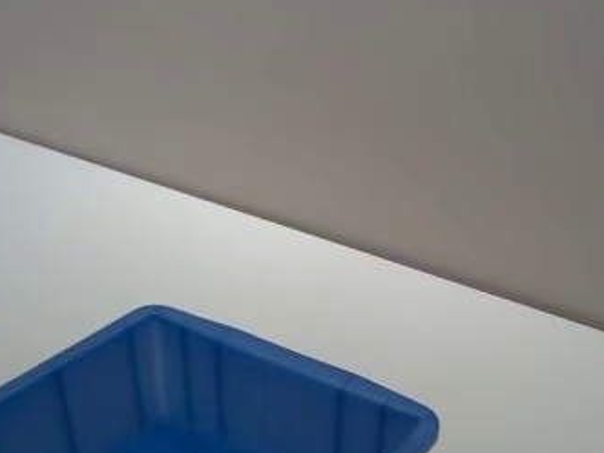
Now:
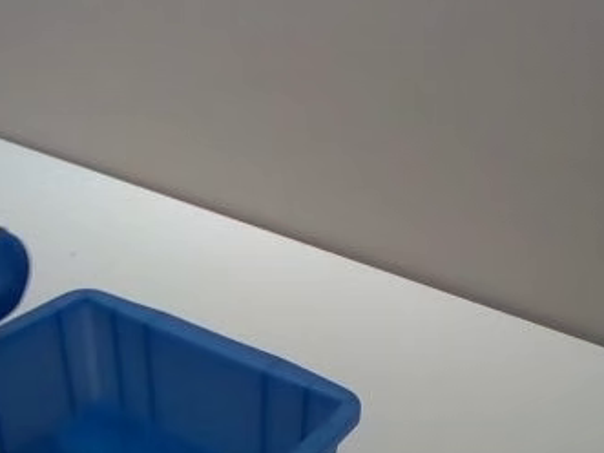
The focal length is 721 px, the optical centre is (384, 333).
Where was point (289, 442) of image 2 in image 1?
out of view
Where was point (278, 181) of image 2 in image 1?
[330, 188]
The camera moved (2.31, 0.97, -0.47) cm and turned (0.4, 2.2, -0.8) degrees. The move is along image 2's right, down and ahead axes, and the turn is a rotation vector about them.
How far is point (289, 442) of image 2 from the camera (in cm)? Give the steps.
Match in image 1: out of view, so can't triangulate
Estimated depth ≈ 36.0 cm
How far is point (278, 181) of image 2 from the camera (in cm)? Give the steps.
Match in image 1: (330, 188)
Lens distortion: small
With the camera's turn undone = (330, 188) rotated by (-0.4, -2.2, 0.8) degrees = (304, 192)
Parallax in x = 304 − 278 = 26 px
Pixels from centre = 304 − 384 = -80 px
Depth = (focal length × move right − pixels from centre × move ahead) ÷ parallax = (721 × 2.31 − (-80) × (-0.47)) ÷ 26 = (1665.51 − 37.6) ÷ 26 = 1627.91 ÷ 26 = 62.6 cm
